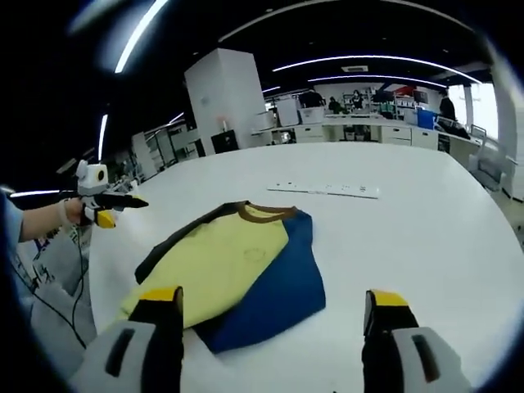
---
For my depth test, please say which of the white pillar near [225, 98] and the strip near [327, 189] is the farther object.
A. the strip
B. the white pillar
B.
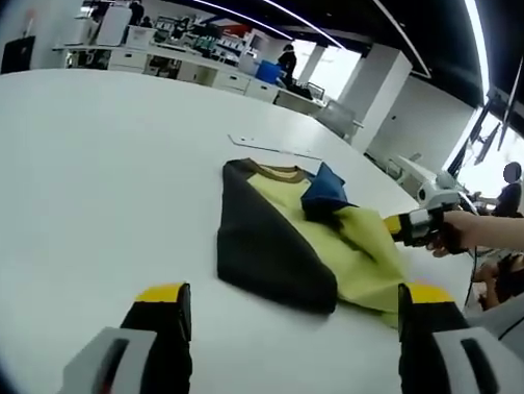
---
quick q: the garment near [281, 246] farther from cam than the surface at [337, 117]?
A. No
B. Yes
A.
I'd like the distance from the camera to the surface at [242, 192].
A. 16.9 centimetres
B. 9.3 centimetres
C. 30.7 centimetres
C.
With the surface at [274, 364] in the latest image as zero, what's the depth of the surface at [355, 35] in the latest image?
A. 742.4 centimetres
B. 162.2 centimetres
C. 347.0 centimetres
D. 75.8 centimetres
C.
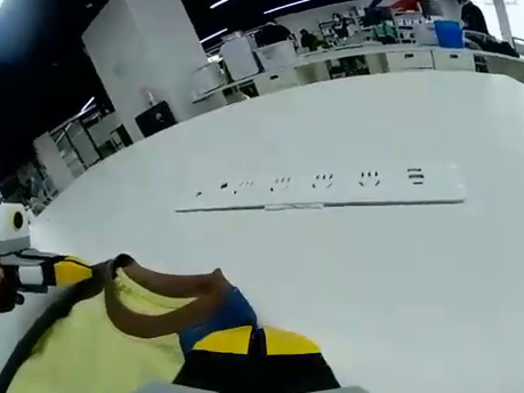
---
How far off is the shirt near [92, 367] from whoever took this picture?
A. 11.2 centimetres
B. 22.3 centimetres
A.
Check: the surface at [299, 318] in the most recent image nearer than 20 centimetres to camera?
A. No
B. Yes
B.
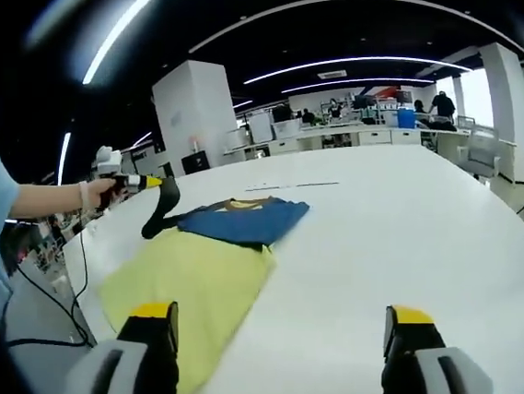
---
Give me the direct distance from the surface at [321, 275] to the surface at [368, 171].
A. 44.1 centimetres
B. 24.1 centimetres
A.
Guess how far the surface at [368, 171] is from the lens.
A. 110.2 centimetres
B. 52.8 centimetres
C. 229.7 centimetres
B.
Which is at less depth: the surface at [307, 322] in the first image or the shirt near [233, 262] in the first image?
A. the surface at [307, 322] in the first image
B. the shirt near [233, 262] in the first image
A.
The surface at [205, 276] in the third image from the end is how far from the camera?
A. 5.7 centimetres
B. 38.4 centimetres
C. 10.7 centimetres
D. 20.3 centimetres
D.
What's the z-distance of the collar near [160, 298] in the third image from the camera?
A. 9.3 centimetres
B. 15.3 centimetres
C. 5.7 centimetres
B.
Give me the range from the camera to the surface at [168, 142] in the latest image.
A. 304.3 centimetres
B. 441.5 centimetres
A.
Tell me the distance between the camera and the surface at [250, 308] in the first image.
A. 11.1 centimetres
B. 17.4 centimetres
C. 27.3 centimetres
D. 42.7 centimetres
B.
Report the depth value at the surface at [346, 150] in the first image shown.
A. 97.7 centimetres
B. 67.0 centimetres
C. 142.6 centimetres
B.
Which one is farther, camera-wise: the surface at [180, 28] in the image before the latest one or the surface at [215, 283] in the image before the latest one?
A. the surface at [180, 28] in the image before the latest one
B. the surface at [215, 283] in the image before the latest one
A.
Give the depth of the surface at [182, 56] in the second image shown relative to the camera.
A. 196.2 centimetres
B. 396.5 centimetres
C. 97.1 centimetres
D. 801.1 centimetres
A.
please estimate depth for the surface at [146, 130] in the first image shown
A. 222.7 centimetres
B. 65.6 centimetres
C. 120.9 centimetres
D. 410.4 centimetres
D.
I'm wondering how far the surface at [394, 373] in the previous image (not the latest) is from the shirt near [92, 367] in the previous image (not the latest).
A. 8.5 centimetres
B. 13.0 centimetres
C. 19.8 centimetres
C.
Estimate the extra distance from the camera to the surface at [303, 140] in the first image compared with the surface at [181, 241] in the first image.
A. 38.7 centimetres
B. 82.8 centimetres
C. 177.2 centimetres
C.
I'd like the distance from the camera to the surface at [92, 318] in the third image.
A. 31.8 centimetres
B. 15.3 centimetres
B.
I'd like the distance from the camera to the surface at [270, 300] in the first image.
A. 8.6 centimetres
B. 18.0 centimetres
B.
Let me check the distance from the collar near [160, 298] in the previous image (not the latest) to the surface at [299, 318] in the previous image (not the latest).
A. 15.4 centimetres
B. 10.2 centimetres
B.
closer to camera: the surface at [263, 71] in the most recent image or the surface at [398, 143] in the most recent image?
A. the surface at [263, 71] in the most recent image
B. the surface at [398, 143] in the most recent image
B.
